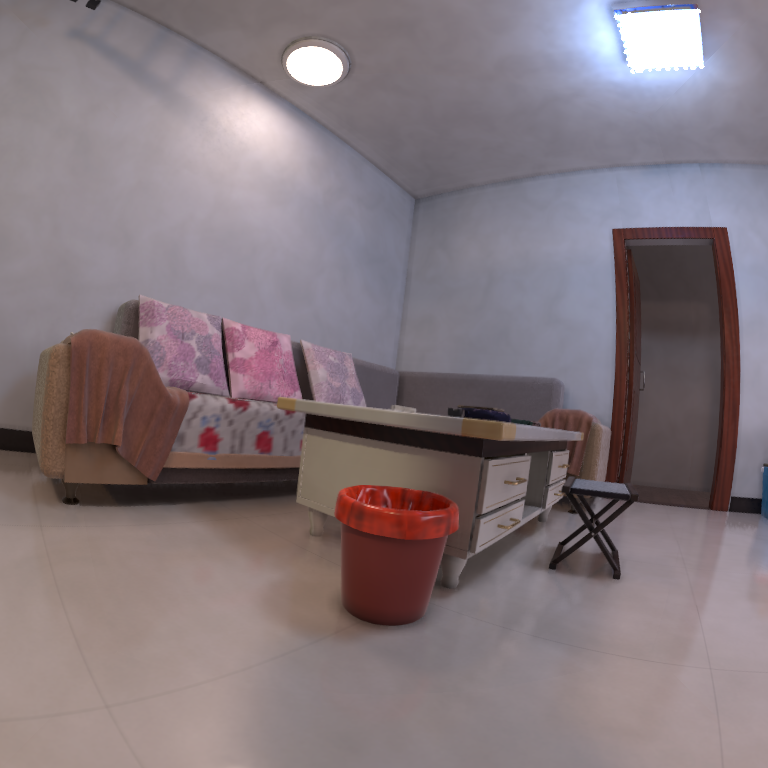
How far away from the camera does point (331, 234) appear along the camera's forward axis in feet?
10.10

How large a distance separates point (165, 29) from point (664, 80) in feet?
11.06

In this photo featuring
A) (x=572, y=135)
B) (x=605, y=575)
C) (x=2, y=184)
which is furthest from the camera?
(x=572, y=135)

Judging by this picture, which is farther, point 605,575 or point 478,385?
point 478,385

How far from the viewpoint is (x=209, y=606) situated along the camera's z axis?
2.257 feet

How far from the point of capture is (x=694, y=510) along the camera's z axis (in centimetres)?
205.0

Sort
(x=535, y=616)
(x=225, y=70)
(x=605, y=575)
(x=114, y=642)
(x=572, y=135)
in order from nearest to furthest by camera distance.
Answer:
(x=114, y=642), (x=535, y=616), (x=605, y=575), (x=225, y=70), (x=572, y=135)

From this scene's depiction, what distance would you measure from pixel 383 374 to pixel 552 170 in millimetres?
2445

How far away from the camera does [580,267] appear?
287.7cm

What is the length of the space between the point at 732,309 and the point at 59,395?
3780 mm

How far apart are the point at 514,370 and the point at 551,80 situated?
2289 mm

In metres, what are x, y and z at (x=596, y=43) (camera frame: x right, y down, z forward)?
(1.306, -2.092, 1.532)

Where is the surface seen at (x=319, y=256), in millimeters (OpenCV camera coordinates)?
(-511, -1009, 2993)

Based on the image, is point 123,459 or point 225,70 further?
point 225,70

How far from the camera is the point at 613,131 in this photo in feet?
7.50

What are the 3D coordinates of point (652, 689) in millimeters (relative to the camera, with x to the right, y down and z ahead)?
(489, 557, 446)

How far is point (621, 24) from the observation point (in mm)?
1249

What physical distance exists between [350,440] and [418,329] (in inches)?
106.43

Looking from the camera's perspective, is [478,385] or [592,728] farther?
[478,385]

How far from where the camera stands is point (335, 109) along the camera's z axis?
2.65m

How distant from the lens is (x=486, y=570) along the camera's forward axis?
1.12 meters

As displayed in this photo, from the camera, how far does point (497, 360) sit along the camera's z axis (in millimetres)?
3246

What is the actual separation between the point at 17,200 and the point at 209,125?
4.434 feet
